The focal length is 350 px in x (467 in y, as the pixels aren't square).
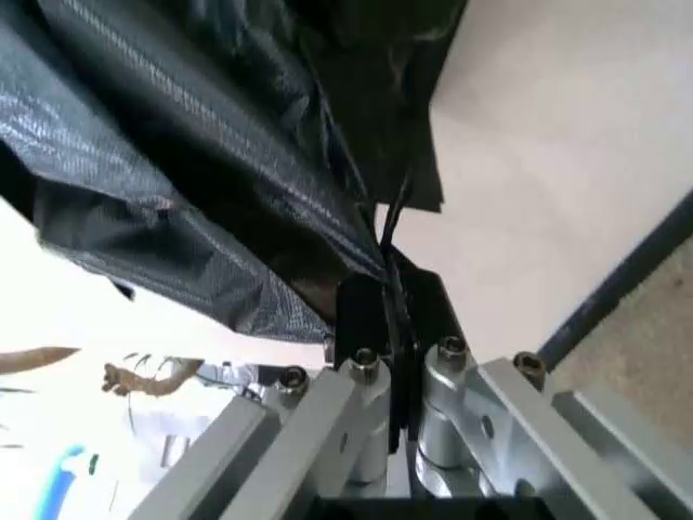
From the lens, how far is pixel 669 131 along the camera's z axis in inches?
14.66

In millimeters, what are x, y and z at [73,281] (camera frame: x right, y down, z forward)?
(-397, 22, 510)

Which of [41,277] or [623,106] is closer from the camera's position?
[623,106]

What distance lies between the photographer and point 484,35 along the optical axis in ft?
1.021

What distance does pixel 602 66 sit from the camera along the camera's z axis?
0.329 metres

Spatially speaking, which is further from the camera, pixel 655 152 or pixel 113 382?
pixel 113 382

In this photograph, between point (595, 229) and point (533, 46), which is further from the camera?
point (595, 229)

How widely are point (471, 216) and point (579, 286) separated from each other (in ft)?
0.781

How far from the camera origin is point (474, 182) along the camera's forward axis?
1.362ft

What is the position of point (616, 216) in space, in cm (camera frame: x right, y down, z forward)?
(35.5, -4.4, 44.9)

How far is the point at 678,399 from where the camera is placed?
0.464m

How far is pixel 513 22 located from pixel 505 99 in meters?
0.058

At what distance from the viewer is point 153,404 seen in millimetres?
1140

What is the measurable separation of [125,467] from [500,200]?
3.986ft

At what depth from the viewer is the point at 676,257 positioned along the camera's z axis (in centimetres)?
48.1

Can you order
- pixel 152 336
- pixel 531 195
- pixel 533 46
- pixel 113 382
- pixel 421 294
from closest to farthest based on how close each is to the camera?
pixel 421 294
pixel 533 46
pixel 531 195
pixel 152 336
pixel 113 382

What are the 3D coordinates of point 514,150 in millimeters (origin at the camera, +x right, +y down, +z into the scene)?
(191, -93, 387)

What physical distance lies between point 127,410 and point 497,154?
4.055 feet

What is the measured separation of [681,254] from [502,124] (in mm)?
330

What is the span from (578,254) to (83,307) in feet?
2.462

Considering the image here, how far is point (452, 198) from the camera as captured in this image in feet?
1.416

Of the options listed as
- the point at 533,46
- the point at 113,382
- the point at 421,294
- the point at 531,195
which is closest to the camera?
the point at 421,294

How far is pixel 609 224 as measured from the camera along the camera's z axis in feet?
1.503
